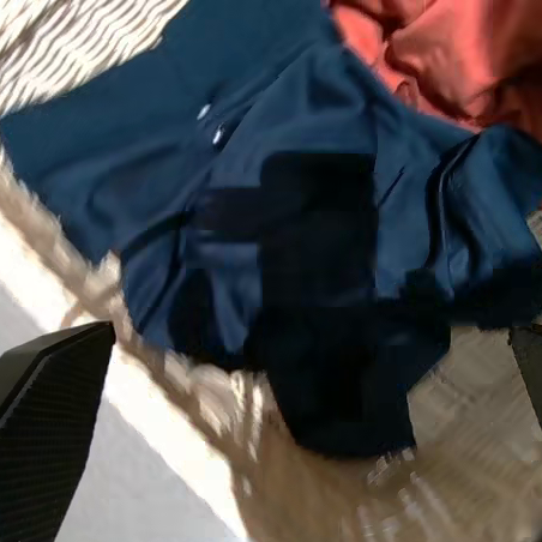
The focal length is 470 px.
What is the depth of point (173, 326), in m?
0.247
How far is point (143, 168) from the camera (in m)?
0.254
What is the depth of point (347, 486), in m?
0.254
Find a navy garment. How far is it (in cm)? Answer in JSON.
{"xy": [275, 227], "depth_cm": 24.4}
